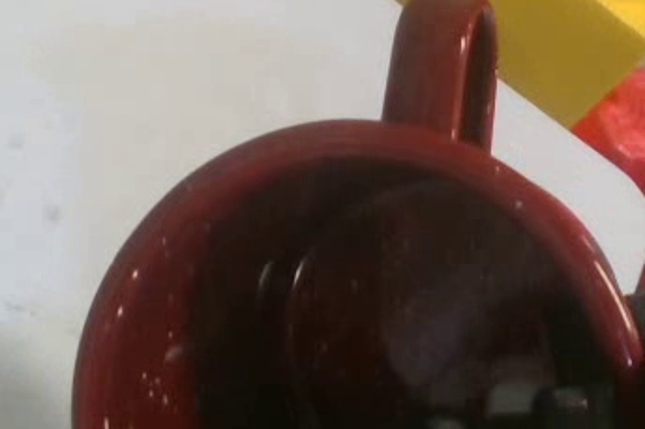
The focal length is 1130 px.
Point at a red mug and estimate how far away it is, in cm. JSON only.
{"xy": [344, 278], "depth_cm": 22.8}
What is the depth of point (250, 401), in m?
0.217
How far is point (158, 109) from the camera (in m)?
0.459
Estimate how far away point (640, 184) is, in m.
1.023
